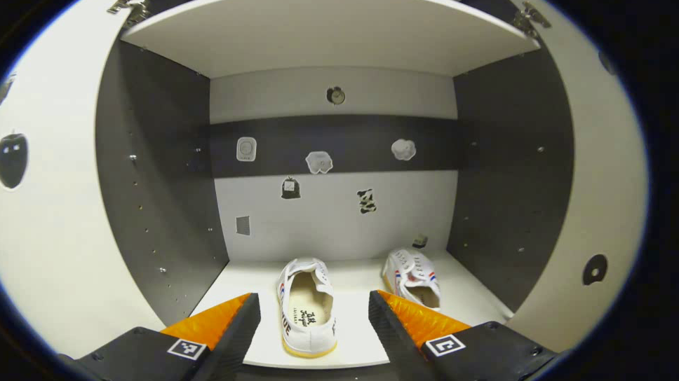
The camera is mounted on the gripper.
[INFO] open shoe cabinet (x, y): (157, 174)
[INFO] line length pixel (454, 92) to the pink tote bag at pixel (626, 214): Pink tote bag not visible
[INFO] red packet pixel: Not found
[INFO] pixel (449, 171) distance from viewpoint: 427mm
